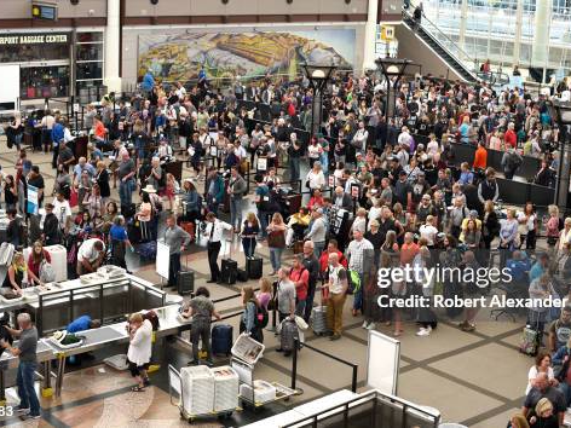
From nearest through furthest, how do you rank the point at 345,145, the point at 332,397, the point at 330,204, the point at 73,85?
the point at 332,397
the point at 330,204
the point at 345,145
the point at 73,85

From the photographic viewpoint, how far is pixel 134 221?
2188cm

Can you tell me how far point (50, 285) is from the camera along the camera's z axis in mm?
16840

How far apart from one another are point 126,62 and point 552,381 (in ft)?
116

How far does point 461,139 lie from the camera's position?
32.7 meters

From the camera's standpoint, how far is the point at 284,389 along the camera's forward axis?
46.9ft

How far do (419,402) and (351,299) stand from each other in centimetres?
485

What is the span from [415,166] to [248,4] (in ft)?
84.1

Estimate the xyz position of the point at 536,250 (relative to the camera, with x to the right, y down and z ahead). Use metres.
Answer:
(4.39, 0.65, 17.58)

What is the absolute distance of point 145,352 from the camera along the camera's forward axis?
47.2ft

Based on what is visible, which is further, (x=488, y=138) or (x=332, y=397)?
(x=488, y=138)

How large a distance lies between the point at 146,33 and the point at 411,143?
19587 millimetres

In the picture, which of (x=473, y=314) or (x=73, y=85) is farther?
(x=73, y=85)

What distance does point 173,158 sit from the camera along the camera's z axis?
28.9 metres

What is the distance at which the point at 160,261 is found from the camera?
61.4 feet

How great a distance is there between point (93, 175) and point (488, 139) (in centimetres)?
1364

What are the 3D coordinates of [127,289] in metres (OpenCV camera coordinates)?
(-2.66, 1.27, 17.01)

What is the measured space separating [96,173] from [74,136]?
7.01m

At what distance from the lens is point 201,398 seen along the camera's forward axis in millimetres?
13536

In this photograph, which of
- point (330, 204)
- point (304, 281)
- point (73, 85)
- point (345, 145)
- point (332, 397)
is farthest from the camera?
point (73, 85)

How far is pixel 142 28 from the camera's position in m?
45.1

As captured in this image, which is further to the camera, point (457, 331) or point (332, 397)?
point (457, 331)

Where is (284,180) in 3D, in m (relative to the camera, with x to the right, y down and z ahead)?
(-0.02, -0.95, 28.83)
